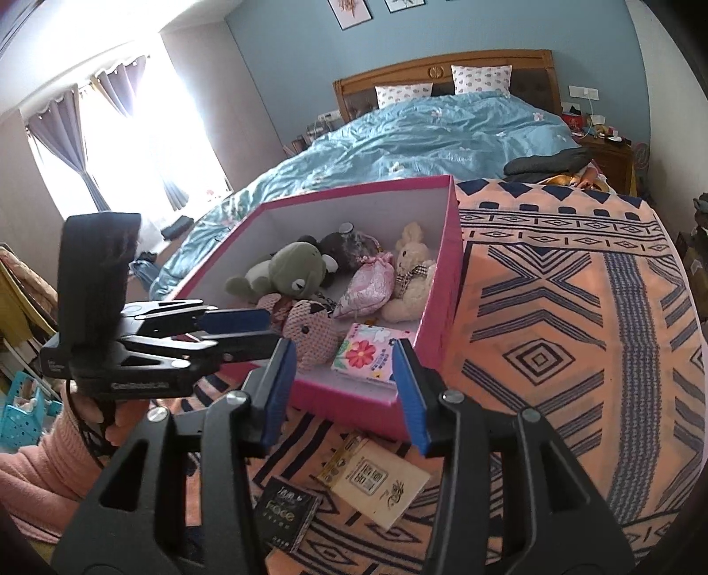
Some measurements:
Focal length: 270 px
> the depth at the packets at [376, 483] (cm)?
15.0
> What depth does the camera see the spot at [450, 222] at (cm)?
21.6
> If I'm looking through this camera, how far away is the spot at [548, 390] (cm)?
16.3
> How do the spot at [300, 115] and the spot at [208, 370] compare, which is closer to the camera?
spot at [208, 370]
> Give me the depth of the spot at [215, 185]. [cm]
231.8
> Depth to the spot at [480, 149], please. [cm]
80.0
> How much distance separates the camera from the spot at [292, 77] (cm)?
202.9
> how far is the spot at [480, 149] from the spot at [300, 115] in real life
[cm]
210.7
